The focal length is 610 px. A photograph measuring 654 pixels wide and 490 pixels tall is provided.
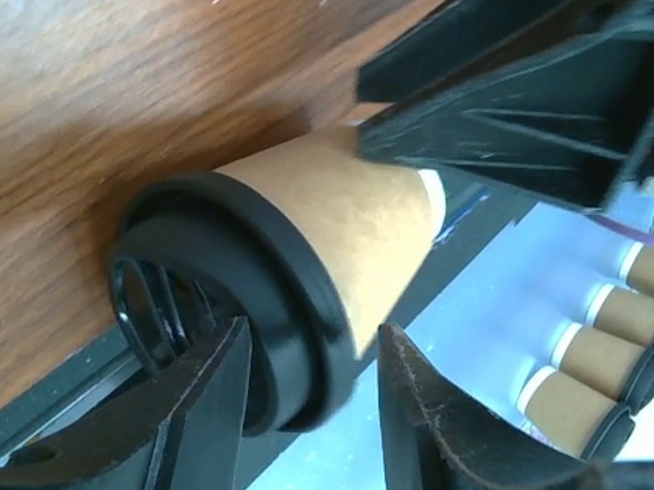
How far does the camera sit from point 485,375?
1.817 feet

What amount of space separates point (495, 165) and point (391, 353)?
10.2cm

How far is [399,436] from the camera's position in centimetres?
9.2

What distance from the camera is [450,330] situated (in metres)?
0.450

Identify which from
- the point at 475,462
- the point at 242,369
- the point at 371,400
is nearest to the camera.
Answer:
the point at 475,462

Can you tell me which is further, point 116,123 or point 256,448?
point 256,448

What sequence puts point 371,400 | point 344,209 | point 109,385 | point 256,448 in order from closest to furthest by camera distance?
point 344,209, point 109,385, point 256,448, point 371,400

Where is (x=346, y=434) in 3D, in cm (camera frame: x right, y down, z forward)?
(1.3, 12.0, 38.9)

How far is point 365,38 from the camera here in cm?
25.2

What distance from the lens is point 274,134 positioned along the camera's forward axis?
0.237m

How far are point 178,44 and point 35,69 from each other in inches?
1.76

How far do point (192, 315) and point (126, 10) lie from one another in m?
0.090

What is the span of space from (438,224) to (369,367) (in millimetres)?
171

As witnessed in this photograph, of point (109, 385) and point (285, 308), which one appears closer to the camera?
point (285, 308)

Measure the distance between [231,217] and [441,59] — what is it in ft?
0.312

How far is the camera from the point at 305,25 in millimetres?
224

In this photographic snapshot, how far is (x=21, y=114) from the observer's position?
0.163m

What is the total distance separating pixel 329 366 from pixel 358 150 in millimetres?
76

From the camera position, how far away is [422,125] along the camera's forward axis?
18.4 cm

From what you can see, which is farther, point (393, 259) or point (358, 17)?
point (358, 17)

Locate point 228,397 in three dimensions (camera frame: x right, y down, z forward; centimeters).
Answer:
(-1.9, 2.9, 11.6)

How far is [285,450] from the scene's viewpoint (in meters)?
0.337

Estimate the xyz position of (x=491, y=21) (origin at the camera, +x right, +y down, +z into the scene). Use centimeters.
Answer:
(5.4, -7.3, 19.4)
